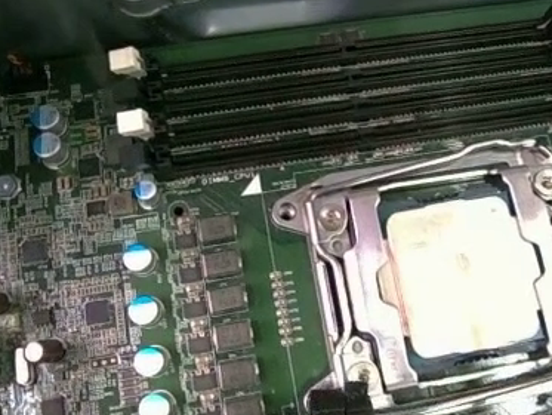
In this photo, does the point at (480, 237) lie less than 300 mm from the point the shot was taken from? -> yes
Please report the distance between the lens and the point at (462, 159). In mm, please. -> 184 mm
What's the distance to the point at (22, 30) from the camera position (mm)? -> 175 mm
